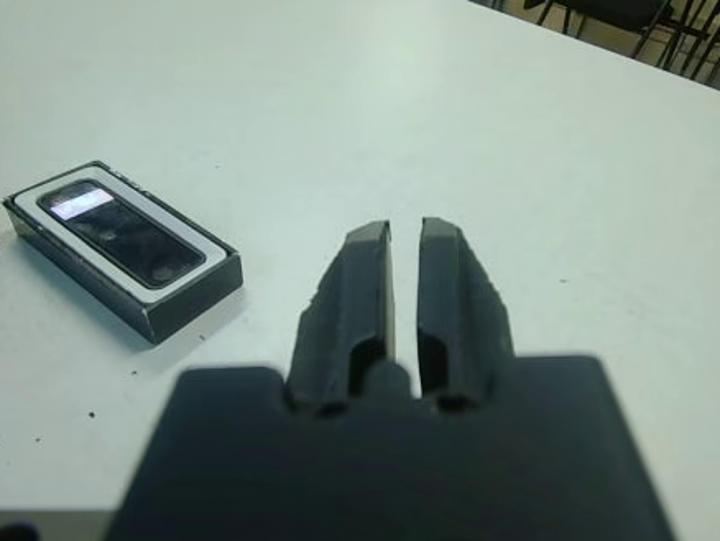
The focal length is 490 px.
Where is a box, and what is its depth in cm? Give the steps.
Position in the image: (132, 222)
Opposite edges: (86, 288), (157, 199)
Span in the image = √((157 - 86)² + (288 - 199)²) = 114 px
Actual span ≈ 5.2 cm
Depth = focal length × actual span / span in the image = 490 × 5.2 / 114 = 22.4 cm
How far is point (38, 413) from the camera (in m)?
0.180
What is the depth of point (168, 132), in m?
0.330
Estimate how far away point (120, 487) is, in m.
0.167
